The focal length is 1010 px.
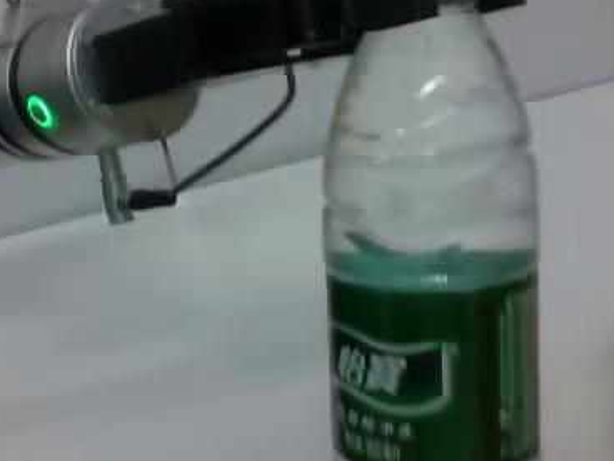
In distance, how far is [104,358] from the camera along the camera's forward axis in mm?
603

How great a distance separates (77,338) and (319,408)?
0.608 feet

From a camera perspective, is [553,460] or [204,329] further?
[204,329]

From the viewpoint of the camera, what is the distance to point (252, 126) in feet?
2.679

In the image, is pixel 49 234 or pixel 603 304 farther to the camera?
pixel 49 234

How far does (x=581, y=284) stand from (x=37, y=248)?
402 mm

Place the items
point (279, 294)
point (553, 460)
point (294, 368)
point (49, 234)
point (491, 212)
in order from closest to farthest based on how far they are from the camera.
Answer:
point (491, 212)
point (553, 460)
point (294, 368)
point (279, 294)
point (49, 234)

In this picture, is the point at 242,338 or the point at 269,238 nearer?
the point at 242,338

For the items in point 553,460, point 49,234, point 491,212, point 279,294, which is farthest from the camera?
point 49,234

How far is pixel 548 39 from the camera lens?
0.825 metres

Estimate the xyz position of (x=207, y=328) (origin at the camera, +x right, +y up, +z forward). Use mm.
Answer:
(-60, -59, 615)

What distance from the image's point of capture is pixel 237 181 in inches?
31.81

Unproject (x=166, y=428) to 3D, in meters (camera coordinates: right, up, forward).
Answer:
(-0.074, -0.103, 0.532)

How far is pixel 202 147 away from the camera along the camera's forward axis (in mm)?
816

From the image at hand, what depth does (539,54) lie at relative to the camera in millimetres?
830

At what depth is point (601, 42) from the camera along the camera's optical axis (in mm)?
834

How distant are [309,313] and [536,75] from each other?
34.4cm

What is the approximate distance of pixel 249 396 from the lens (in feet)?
1.784

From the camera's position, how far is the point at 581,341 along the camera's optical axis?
537mm

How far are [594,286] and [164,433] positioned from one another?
253 mm

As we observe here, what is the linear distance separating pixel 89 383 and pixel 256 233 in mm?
184

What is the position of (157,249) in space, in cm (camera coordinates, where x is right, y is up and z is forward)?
(-10.8, -1.4, 72.5)

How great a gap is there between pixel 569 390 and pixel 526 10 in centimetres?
40.0
